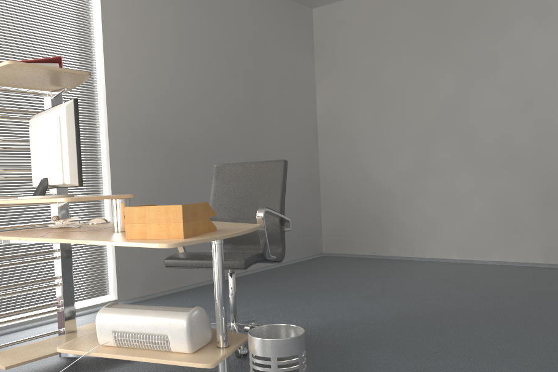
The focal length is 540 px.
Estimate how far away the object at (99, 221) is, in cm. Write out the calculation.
Edge pixels: (87, 222), (108, 220)
True size: about 11.6 cm
Size in pixels = sqrt((108 - 87)^2 + (222 - 220)^2) = 21 px
Depth = focal length * true size / size in pixels = 540 * 11.6 / 21 = 298.3 cm
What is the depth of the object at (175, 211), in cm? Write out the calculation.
Edge pixels: (124, 216), (214, 211)
True size: about 33.7 cm
Size in pixels = sqrt((214 - 124)^2 + (216 - 211)^2) = 90 px
Depth = focal length * true size / size in pixels = 540 * 33.7 / 90 = 202.2 cm
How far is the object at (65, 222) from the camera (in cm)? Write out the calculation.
Edge pixels: (48, 224), (80, 224)
True size: about 16.4 cm
Size in pixels = 80 - 48 = 32 px
Depth = focal length * true size / size in pixels = 540 * 16.4 / 32 = 276.8 cm
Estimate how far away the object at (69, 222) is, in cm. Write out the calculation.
Edge pixels: (54, 222), (79, 220)
True size: about 13.5 cm
Size in pixels = sqrt((79 - 54)^2 + (222 - 220)^2) = 25 px
Depth = focal length * true size / size in pixels = 540 * 13.5 / 25 = 291.6 cm
